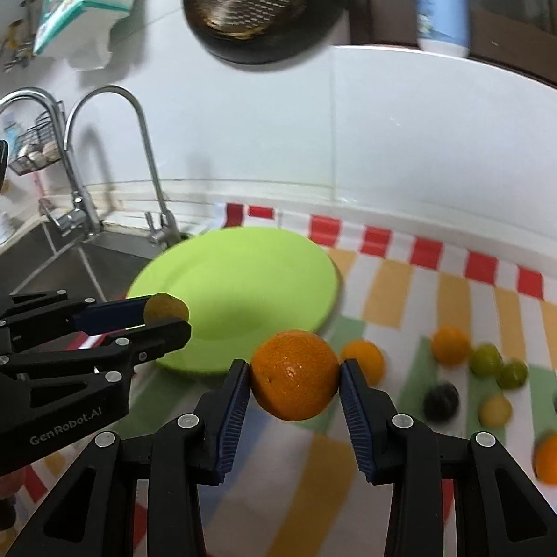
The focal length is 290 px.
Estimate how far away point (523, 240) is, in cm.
27.5
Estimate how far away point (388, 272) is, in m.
0.315
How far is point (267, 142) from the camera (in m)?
0.352
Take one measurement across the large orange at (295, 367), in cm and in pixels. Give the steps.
True size: about 3.7 cm
Edges: (295, 330), (295, 421)
Size in pixels = 421 - 330 = 91 px
